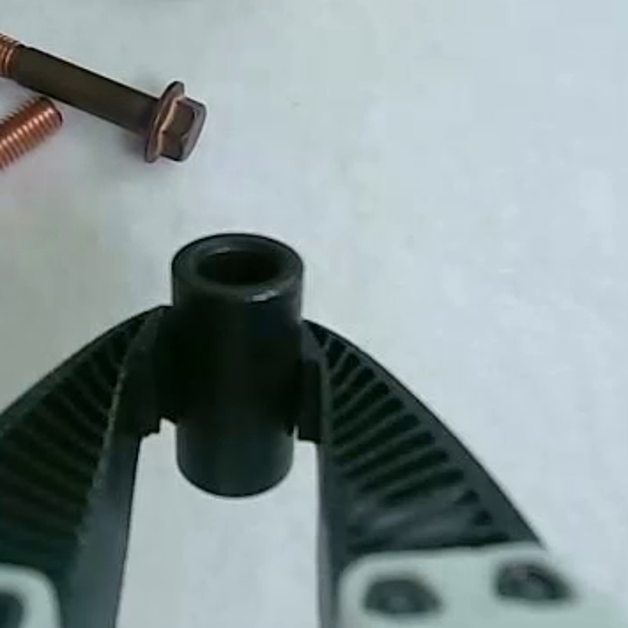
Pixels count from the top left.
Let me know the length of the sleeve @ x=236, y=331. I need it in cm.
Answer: about 4.4 cm
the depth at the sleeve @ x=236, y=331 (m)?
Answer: about 0.118 m
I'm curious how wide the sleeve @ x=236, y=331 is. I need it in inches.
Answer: about 0.9 in
